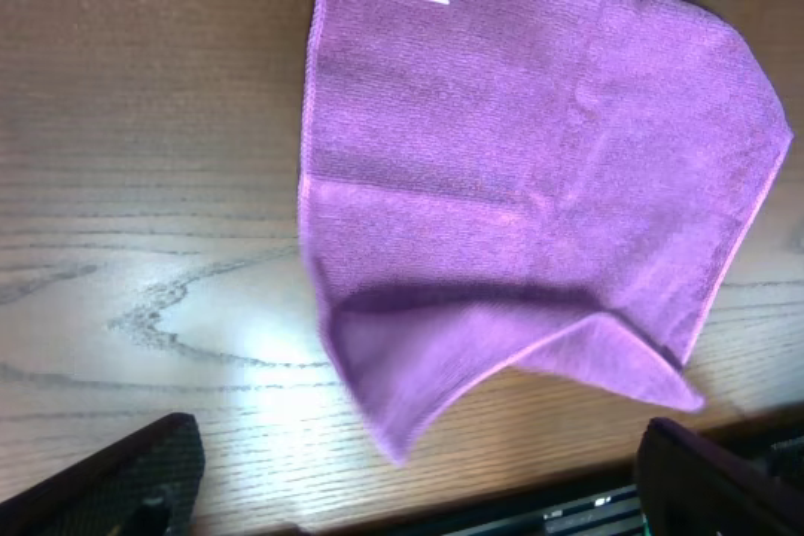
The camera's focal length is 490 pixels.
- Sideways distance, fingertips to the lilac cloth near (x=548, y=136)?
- 7.7 centimeters to the right
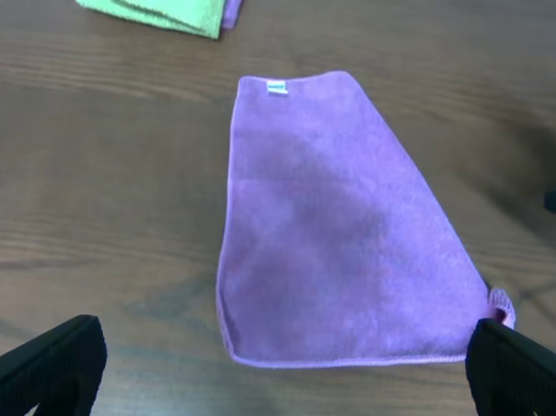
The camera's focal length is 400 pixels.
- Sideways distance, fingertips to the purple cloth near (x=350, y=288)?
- 6.1 centimeters to the right
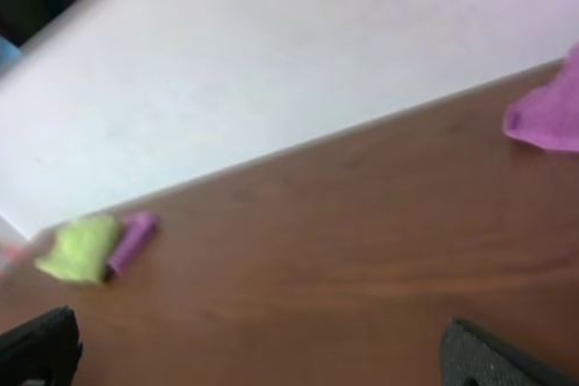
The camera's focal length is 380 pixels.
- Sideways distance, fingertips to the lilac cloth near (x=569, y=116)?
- 29.6 centimeters to the right
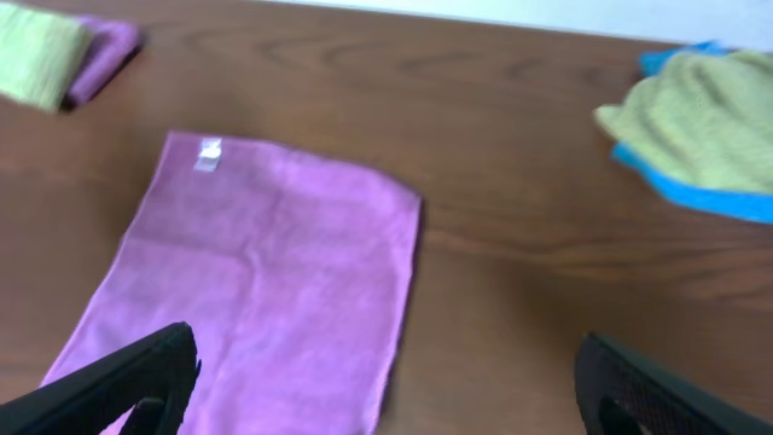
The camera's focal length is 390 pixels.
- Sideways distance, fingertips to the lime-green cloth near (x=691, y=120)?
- 30.2 centimeters to the right
